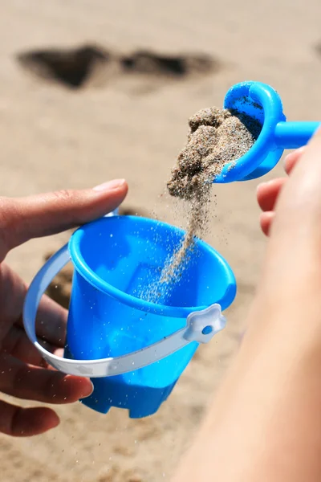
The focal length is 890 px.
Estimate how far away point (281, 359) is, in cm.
41.4
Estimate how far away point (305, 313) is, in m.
0.417
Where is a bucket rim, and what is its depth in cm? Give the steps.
Location: (137, 300)
Edge pixels: (68, 249), (233, 297)
Span in pixels = √((233 - 68)² + (297 - 249)²) = 172 px
Actual span ≈ 11.2 cm
Depth = focal length × actual span / span in pixels = 890 × 11.2 / 172 = 58.0 cm
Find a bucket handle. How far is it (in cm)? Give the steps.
Location: (121, 363)
Edge pixels: (23, 315), (206, 342)
Span in pixels = √((206 - 23)² + (342 - 315)²) = 185 px
Actual span ≈ 12.2 cm
Depth = focal length × actual span / span in pixels = 890 × 12.2 / 185 = 58.7 cm
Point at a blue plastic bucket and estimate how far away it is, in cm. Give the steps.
Location: (126, 314)
Edge pixels: (95, 409), (164, 224)
Span in pixels = √((164 - 95)² + (409 - 224)²) = 197 px
Actual span ≈ 14.0 cm
Depth = focal length × actual span / span in pixels = 890 × 14.0 / 197 = 63.2 cm
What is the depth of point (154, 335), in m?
0.601
